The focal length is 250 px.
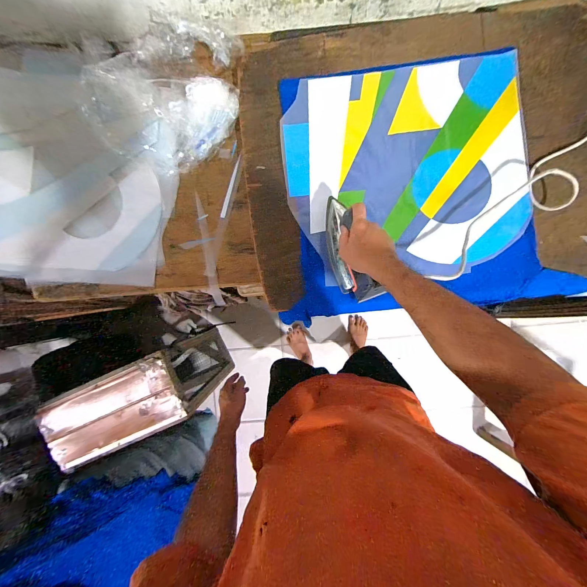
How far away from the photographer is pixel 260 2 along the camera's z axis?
0.546m

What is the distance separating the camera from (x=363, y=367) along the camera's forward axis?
771 millimetres

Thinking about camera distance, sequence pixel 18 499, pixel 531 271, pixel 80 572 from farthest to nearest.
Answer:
1. pixel 18 499
2. pixel 80 572
3. pixel 531 271

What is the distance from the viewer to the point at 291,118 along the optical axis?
55.2cm

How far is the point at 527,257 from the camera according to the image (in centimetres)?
53.1

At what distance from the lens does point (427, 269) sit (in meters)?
0.527

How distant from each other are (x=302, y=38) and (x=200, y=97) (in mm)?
264

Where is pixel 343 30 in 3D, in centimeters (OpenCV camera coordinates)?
(11.5, -59.9, 57.0)

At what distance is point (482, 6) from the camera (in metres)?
0.580

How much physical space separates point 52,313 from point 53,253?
39.5 cm

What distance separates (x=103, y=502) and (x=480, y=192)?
55.33 inches

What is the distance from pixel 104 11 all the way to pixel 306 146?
21.10 inches

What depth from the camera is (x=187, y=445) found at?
1135 mm

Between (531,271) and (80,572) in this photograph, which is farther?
(80,572)

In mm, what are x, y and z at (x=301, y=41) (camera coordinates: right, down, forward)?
(17, -567, 562)

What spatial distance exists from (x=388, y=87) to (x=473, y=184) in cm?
28.3

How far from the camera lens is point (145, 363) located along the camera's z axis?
0.811 meters

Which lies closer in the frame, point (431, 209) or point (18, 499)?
point (431, 209)

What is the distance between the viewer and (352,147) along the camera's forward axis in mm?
556

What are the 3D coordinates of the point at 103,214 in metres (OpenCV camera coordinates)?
(-0.445, -0.185, 0.585)

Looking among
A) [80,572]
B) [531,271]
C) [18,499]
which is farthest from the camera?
[18,499]

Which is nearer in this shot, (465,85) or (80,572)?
(465,85)

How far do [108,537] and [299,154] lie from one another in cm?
126.3
